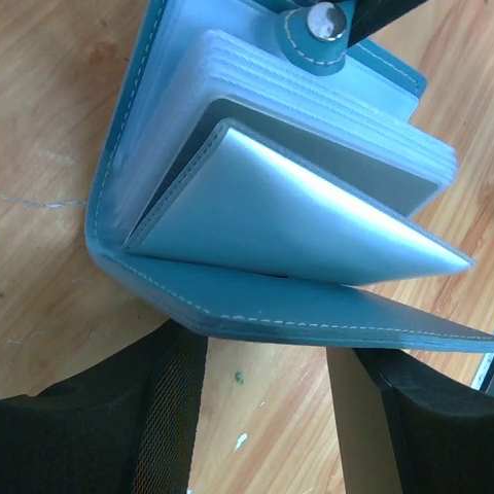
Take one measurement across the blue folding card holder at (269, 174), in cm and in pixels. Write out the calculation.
Real size ≈ 10.6 cm
Opposite edges: (98, 163), (453, 178)
Size in pixels = √((453 − 98)² + (178 − 163)²) = 355 px
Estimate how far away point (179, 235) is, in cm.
11.4
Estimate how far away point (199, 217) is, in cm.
11.0
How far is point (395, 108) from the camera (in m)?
0.15
